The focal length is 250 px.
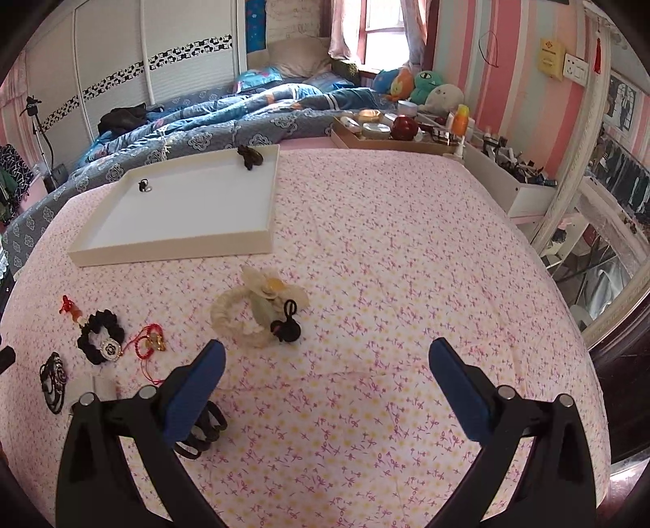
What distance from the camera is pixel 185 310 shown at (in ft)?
0.716

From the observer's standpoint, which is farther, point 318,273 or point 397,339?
point 318,273

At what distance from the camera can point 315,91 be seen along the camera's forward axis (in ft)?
4.047

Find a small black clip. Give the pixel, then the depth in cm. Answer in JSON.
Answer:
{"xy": [143, 185], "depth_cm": 36.5}

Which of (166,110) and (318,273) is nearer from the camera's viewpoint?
(318,273)

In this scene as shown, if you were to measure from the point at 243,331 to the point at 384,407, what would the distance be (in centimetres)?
13.5

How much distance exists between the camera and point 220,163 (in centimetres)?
40.5

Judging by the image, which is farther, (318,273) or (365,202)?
(365,202)

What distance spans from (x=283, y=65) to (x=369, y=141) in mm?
2053

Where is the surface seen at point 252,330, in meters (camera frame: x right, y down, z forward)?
(-0.065, 0.057, 0.210)

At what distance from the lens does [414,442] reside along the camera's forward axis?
146 mm

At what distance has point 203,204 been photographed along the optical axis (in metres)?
0.332

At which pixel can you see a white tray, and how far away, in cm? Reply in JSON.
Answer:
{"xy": [175, 246], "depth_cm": 24.4}

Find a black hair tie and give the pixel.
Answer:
(250, 156)

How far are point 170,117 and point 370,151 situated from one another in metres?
1.451

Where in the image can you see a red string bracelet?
(148, 339)

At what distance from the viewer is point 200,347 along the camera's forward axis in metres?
0.195

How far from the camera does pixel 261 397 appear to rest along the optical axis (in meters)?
0.171

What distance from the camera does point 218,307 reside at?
215 mm

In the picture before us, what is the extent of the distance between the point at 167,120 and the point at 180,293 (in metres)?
1.554

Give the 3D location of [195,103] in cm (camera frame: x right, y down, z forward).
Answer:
(-120.3, -150.5, 171.0)

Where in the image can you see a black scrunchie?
(100, 335)

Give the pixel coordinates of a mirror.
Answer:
(601, 260)
